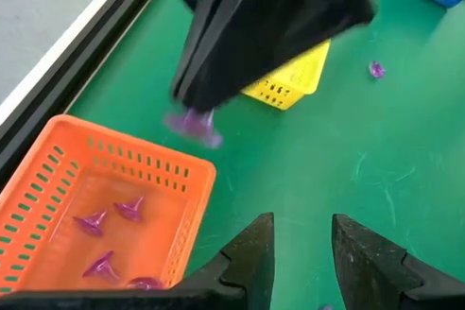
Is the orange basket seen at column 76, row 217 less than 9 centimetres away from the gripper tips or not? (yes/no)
no
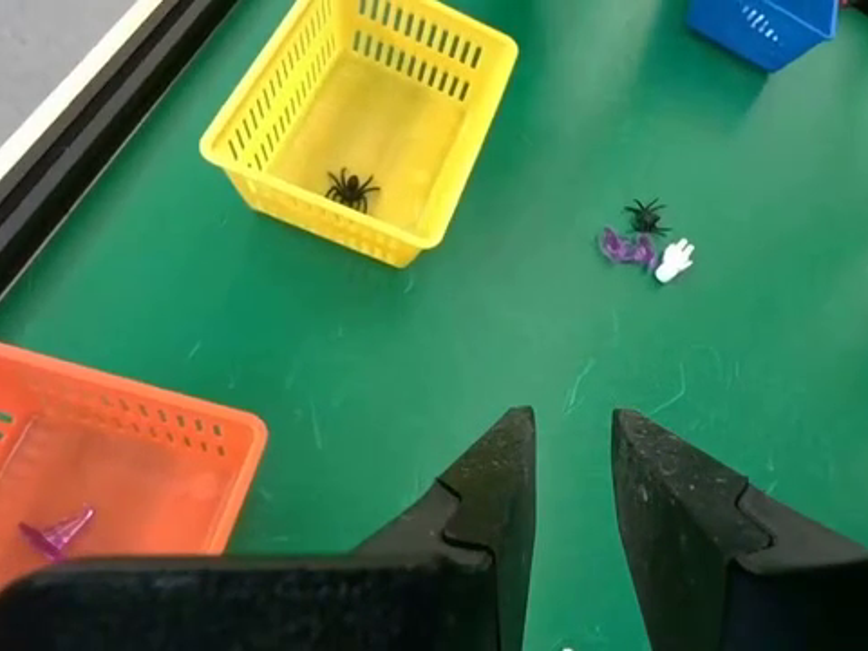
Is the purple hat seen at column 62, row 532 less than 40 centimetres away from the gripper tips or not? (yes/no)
yes
